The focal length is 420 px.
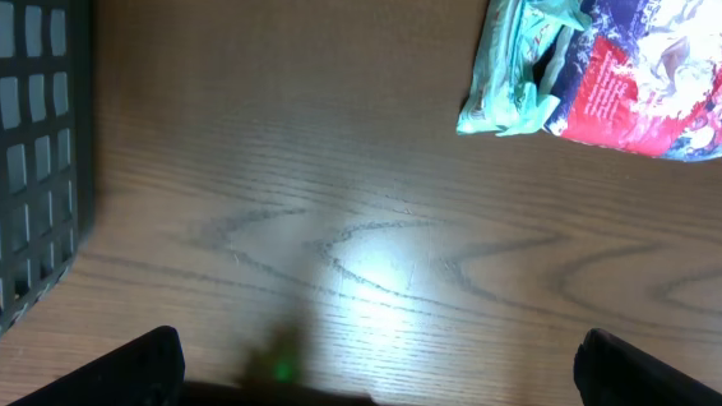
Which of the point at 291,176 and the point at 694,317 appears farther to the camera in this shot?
the point at 694,317

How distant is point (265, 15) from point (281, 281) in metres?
0.215

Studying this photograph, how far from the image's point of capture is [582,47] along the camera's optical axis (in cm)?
24.7

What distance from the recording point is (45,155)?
0.863 feet

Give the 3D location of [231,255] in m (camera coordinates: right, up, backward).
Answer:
(-0.112, -0.046, -0.362)

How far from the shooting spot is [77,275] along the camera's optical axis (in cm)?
37.4

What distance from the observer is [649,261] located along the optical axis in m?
0.349

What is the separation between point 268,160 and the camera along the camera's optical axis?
333 millimetres

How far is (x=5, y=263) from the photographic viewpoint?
0.242m

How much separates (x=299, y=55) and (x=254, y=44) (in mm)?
33

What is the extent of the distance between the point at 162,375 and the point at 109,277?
33.5 cm

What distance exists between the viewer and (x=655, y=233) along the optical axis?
341 millimetres

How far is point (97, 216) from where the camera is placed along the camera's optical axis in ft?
1.164

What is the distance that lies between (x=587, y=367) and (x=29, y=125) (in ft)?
0.979

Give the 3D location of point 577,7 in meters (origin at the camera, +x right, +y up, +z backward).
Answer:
(0.134, 0.121, -0.250)

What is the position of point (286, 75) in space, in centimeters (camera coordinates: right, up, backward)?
(-5.5, 9.5, -31.2)

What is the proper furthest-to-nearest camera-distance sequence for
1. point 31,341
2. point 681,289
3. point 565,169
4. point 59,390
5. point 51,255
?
point 31,341 > point 681,289 > point 565,169 > point 51,255 > point 59,390

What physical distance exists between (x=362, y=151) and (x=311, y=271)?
0.116m

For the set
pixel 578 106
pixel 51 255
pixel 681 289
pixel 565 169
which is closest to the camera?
pixel 578 106

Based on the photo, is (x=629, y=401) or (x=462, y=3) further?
(x=462, y=3)

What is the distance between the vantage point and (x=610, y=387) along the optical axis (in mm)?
80

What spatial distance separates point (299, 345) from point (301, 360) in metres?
0.018

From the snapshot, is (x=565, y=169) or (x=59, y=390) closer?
(x=59, y=390)
